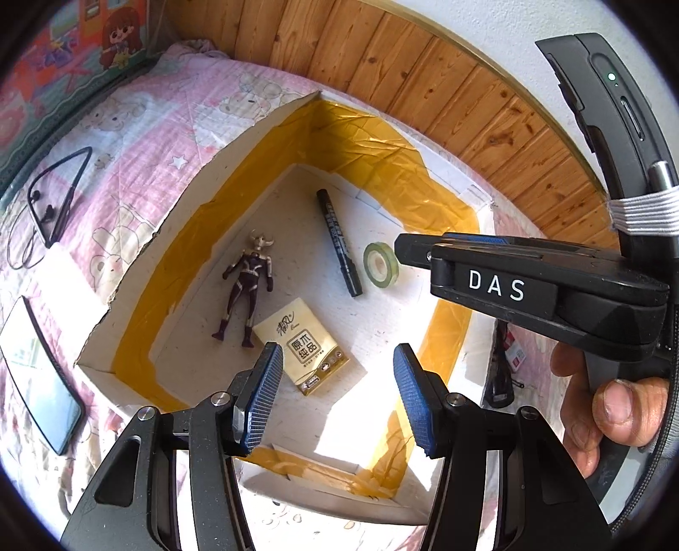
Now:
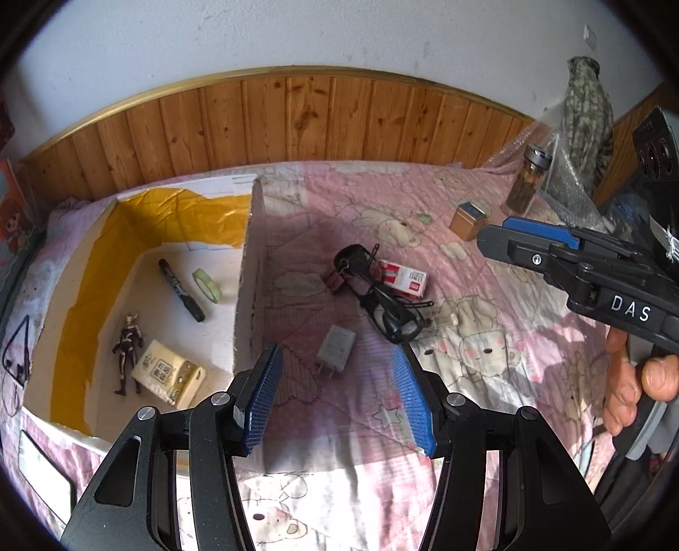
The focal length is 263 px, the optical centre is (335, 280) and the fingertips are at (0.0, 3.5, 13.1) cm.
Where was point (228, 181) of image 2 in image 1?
[465, 182]
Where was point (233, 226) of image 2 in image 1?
[424, 214]
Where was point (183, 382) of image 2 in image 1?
[327, 370]
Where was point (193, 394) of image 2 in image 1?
[327, 387]
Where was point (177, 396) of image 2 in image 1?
[314, 384]
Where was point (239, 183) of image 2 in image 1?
[472, 193]
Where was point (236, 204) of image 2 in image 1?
[448, 202]
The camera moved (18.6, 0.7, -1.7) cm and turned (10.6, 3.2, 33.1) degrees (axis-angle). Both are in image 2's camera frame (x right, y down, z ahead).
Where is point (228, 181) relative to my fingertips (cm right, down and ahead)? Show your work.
Match in image 1: (465, 182)
Lens distortion: too large to triangulate
Depth by eye ≈ 28.1 cm
Right of the camera ≈ -12.8 cm
Down from the camera ≈ -12.0 cm
From the fingertips = (right, down, depth) - fingertips = (-12.8, -12.0, 28.1) - (0.0, 3.5, 13.1) = (-12.8, -15.5, 15.0) cm
Would the fingertips close on that exact spot? no
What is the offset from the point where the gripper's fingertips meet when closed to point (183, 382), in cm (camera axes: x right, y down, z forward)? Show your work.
Match in image 1: (327, 370)
Lens distortion: too large to triangulate
Depth by eye ≈ 21.3 cm
Right of the camera ≈ -14.9 cm
Down from the camera ≈ 10.0 cm
From the fingertips = (right, down, depth) - fingertips = (-14.9, 10.0, 21.3) - (0.0, 3.5, 13.1) = (-14.9, 6.5, 8.2) cm
Would the fingertips close on that exact spot? no
